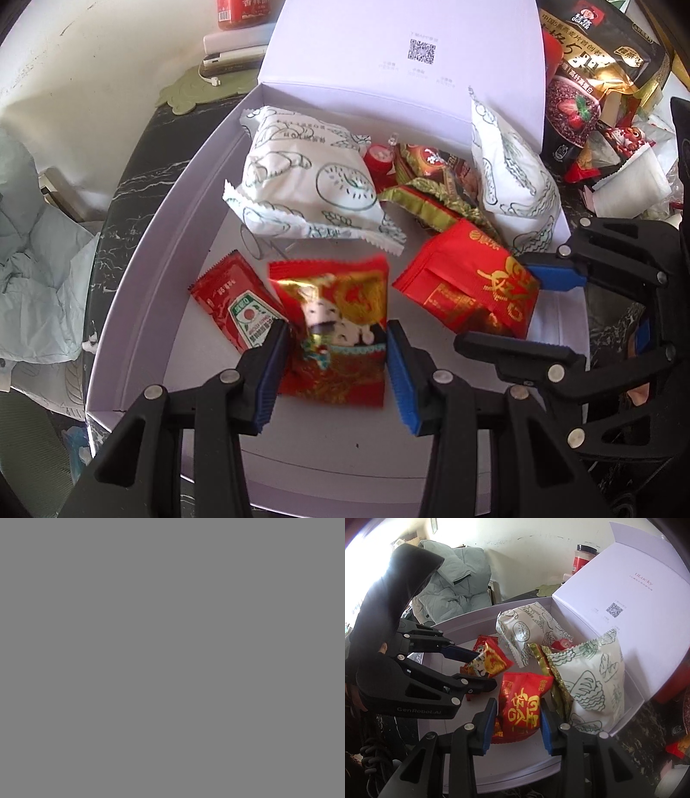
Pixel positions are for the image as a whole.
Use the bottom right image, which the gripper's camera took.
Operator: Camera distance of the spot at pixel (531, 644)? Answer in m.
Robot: 0.146
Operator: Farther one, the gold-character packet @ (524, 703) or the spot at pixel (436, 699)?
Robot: gold-character packet @ (524, 703)
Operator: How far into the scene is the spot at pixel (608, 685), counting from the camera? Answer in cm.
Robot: 7.8
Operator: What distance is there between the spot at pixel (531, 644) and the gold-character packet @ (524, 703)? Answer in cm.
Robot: 7.0
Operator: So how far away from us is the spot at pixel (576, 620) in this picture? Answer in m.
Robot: 0.174
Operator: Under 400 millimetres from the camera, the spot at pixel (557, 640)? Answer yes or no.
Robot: Yes.
